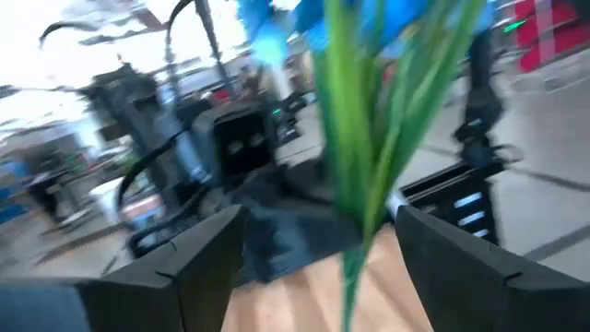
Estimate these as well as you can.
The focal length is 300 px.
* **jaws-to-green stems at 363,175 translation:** right by 1.9cm; up by 0.8cm; forward by 2.5cm
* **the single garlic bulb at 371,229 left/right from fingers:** no single garlic bulb in view
